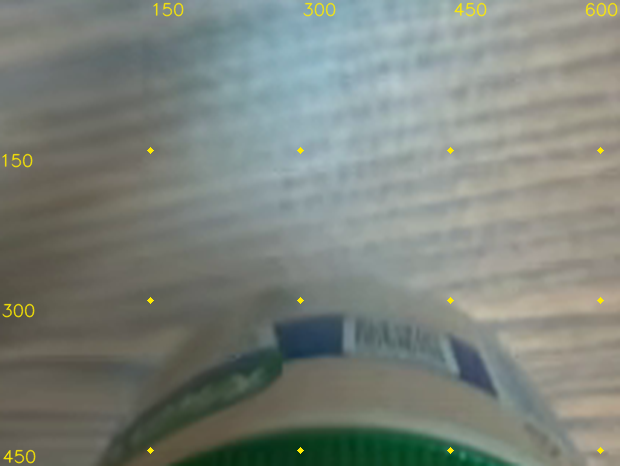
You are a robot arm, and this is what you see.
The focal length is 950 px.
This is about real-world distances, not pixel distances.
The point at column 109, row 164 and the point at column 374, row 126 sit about 3 in from each other.
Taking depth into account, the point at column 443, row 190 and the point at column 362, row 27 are 2 in apart.
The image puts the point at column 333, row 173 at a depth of 10 in.
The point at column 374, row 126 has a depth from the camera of 10 in.
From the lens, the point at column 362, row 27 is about 10 in away.
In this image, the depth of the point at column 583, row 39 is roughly 10 in.
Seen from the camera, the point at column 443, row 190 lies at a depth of 10 in.
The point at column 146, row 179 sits 10 in from the camera.
